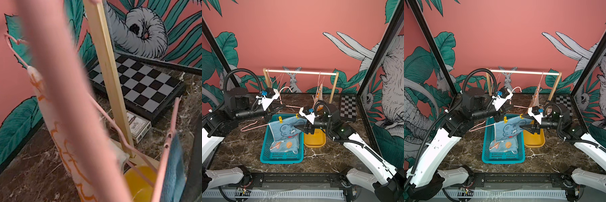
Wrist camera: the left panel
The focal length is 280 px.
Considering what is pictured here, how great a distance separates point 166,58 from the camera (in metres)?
0.92

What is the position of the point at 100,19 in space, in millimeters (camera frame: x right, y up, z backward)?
(2, 112, -413)

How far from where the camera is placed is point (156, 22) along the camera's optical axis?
863 mm

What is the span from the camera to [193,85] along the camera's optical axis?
76.0 centimetres

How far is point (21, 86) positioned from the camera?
0.77m

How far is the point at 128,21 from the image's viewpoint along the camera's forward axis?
3.045 feet

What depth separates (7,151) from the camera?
0.77 m

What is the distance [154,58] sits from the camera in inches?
37.48

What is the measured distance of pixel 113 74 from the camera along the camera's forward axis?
48.1cm

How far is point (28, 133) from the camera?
0.82 m
